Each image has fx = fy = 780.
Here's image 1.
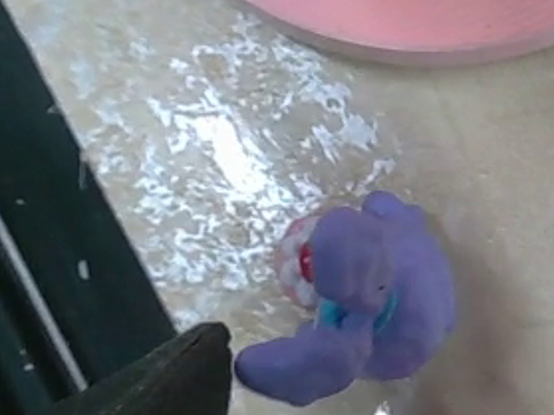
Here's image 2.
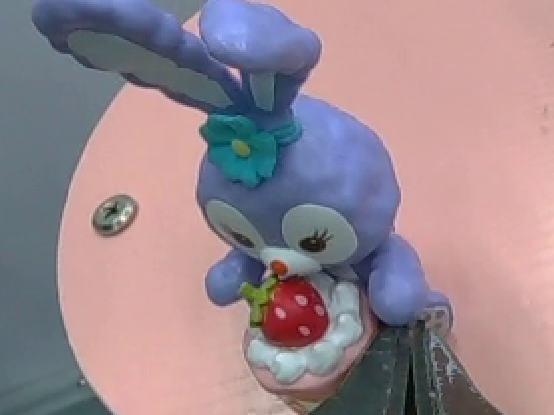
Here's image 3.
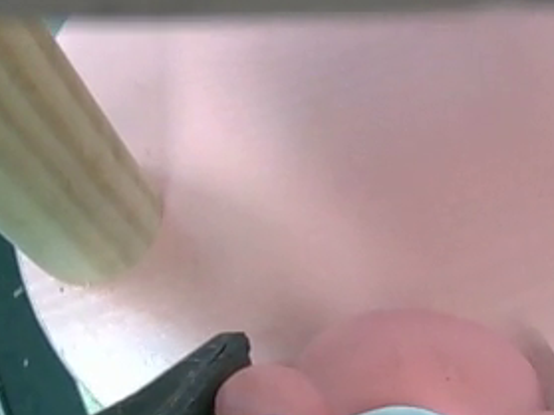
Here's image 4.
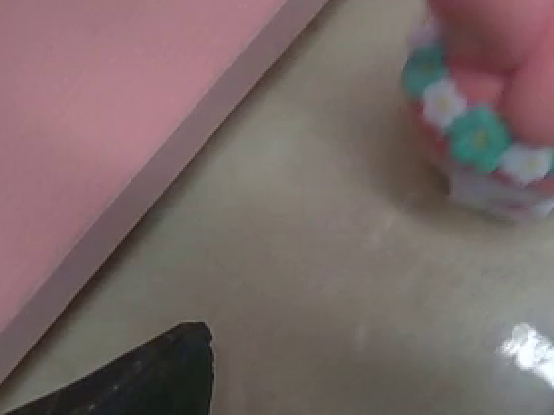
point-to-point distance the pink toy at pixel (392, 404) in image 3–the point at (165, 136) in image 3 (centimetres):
10.7
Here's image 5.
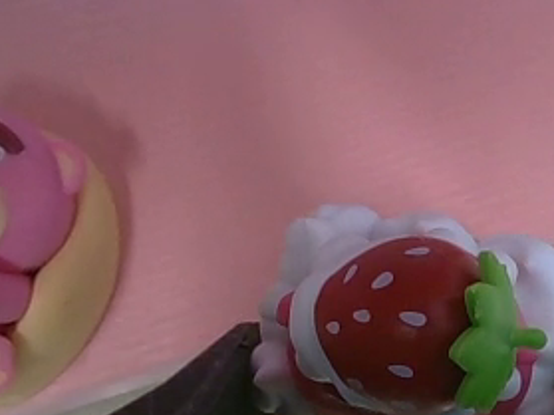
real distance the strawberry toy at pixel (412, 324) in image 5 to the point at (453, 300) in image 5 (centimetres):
0.7
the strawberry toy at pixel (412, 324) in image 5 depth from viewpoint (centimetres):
10.6
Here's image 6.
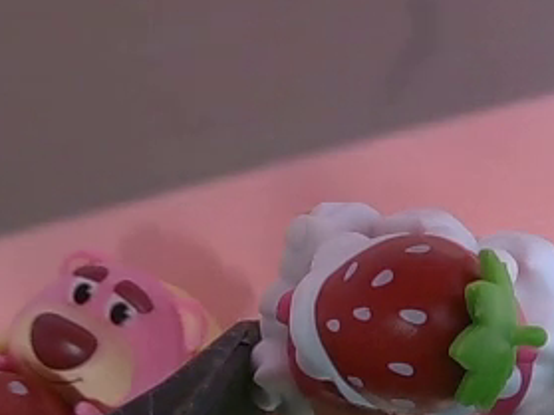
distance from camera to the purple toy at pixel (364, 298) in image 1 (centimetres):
14.1
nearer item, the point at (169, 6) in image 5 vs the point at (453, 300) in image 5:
point at (453, 300) in image 5
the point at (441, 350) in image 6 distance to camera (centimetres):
10.7
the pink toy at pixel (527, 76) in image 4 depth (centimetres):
11.8
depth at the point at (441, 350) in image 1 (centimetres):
20.9
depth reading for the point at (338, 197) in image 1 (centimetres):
22.0
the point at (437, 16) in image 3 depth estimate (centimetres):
19.6
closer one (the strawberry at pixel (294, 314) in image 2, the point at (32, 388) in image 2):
strawberry at pixel (294, 314) in image 2
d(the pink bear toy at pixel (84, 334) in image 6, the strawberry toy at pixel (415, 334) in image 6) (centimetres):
7.2
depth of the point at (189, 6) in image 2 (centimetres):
45.9
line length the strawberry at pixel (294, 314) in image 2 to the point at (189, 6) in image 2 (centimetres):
34.9
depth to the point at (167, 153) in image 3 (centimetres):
19.2
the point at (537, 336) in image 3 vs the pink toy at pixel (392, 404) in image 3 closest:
pink toy at pixel (392, 404) in image 3
